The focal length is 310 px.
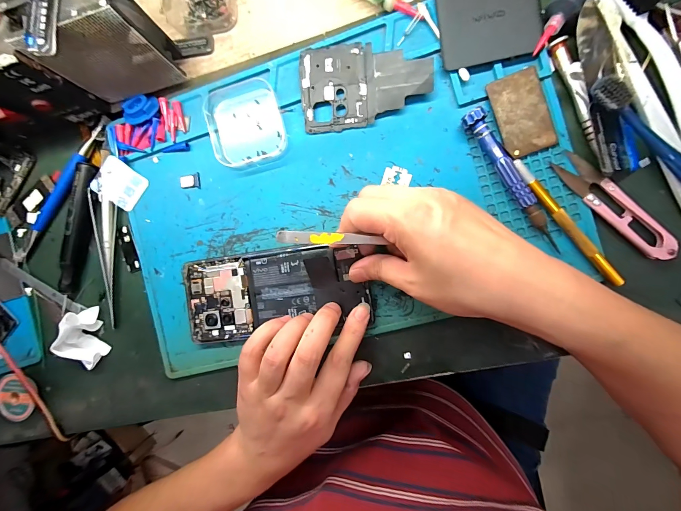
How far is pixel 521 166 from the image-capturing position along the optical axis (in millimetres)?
232

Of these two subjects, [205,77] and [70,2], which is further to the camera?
[205,77]

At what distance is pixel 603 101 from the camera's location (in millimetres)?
207

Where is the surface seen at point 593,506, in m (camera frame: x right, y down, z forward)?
(0.612, 0.607, 0.735)

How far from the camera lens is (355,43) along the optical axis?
24.8 centimetres

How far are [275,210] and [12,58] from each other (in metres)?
0.20

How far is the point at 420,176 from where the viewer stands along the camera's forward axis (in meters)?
0.25

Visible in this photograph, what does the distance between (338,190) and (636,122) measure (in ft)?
0.72

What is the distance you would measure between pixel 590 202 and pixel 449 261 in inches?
5.55

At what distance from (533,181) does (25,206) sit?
1.528ft

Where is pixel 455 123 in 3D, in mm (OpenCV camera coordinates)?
(92, -105, 243)

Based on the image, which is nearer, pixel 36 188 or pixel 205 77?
pixel 205 77

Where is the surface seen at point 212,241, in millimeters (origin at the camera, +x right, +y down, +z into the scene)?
(-117, -12, 280)

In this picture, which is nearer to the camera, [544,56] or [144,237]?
[544,56]

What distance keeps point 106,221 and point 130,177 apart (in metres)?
0.05

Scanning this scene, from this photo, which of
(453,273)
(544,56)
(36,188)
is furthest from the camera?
(36,188)

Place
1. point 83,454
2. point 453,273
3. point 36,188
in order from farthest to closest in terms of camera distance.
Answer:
point 83,454
point 36,188
point 453,273

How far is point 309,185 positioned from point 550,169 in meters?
0.19

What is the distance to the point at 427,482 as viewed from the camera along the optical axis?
28.5cm

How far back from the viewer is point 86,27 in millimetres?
207

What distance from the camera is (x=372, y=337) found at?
0.26 m

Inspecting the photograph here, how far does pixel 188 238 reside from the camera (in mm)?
284

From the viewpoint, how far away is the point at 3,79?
22.1 cm
